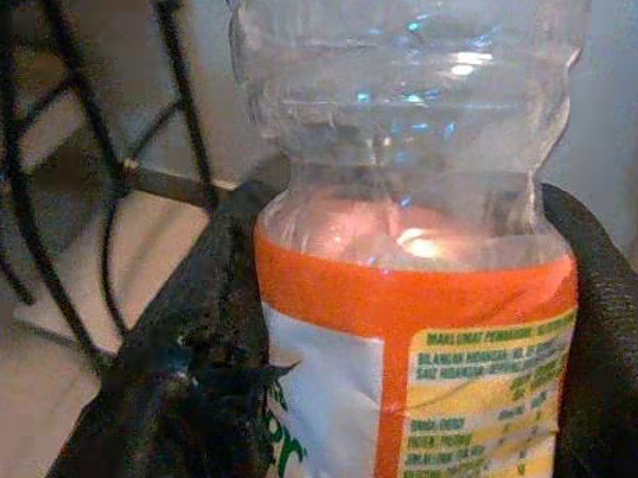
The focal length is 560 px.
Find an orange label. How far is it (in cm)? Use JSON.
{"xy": [453, 357], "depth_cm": 5.8}
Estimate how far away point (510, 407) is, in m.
0.06
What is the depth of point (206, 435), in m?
0.06
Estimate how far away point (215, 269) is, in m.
0.07
